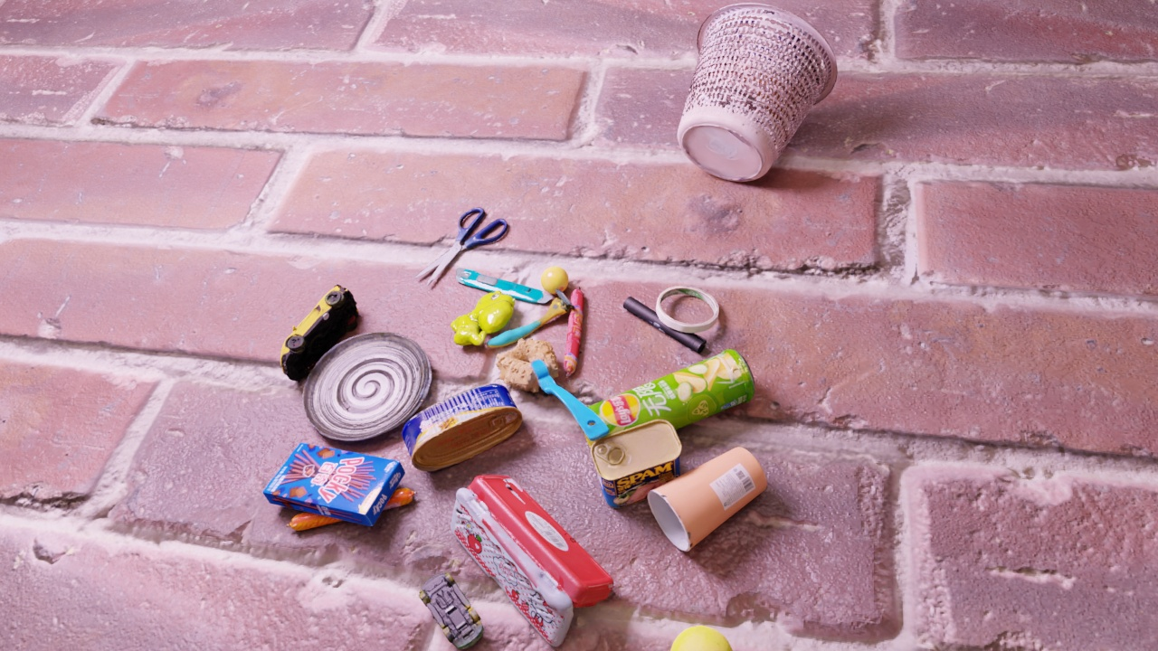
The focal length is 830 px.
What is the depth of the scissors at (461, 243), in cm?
128.5
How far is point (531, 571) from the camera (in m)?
0.89
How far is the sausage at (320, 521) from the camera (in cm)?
102.6
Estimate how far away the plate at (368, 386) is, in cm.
113.5
